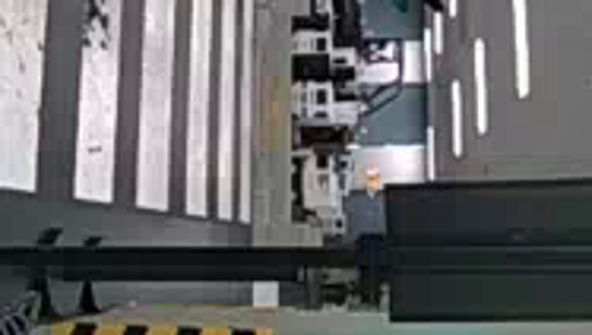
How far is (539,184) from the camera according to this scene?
67.87 inches

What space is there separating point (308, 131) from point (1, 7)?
8.207 metres

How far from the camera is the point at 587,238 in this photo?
5.324ft

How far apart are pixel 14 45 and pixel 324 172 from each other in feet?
25.914

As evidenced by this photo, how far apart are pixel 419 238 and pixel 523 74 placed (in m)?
5.609

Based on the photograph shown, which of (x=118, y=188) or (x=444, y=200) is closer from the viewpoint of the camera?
(x=444, y=200)

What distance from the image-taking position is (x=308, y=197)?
9714 mm

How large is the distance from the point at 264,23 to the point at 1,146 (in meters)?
5.409

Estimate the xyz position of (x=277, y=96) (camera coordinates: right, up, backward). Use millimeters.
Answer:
(-219, 801, -7641)

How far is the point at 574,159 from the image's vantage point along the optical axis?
5.262 meters

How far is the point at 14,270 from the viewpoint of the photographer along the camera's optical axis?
2223 millimetres

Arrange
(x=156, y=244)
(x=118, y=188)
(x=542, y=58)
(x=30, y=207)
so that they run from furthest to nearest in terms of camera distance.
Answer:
1. (x=542, y=58)
2. (x=156, y=244)
3. (x=118, y=188)
4. (x=30, y=207)

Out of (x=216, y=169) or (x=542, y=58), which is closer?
(x=216, y=169)

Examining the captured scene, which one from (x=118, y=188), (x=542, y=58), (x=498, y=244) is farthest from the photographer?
(x=542, y=58)

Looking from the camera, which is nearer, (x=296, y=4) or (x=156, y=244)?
(x=156, y=244)

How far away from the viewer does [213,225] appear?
5167 mm

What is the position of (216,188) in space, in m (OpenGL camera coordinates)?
(-0.605, -0.150, -5.230)

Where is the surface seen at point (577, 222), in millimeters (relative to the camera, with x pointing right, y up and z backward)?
(662, -129, -1646)

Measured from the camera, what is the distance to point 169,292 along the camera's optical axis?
12.839 feet

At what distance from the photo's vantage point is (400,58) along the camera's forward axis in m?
10.952

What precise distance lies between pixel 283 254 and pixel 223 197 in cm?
389.9

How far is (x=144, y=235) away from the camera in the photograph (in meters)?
3.513

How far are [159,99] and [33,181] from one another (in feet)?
4.920
